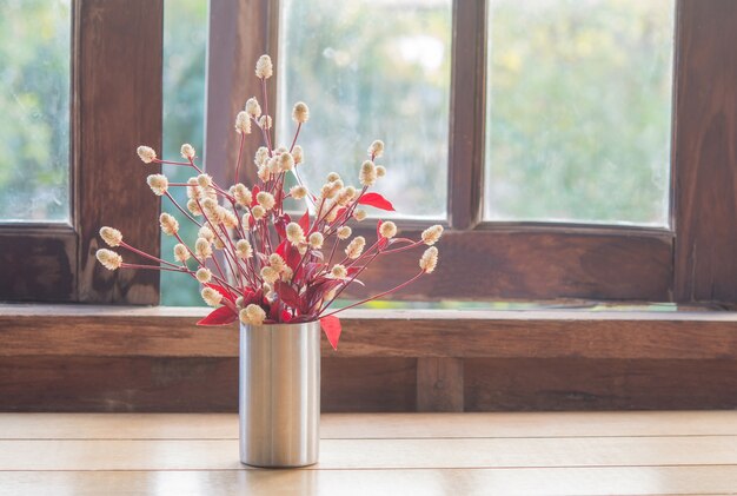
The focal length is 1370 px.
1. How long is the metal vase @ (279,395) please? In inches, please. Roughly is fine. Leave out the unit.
6
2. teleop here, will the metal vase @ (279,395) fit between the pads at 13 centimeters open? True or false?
True.
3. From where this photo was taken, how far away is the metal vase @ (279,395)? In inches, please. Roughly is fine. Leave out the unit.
53
